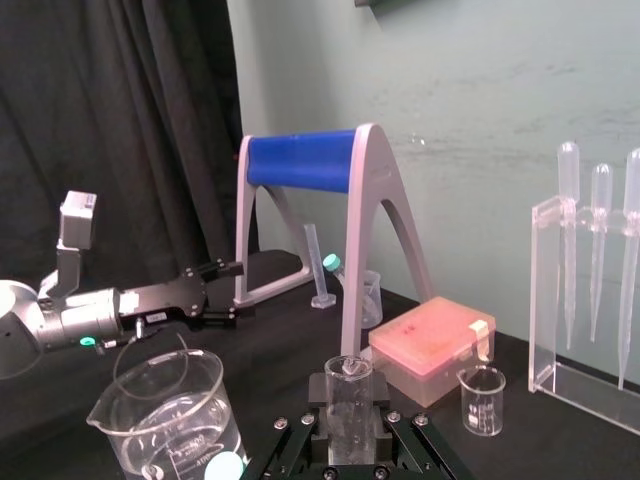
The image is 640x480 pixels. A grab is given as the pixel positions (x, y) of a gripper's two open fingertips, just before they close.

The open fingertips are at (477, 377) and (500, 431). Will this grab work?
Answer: Yes

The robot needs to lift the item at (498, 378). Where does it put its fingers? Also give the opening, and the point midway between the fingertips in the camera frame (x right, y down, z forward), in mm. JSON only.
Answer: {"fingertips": [[446, 399], [518, 406]], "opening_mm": 62, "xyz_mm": [145, 144, 360]}

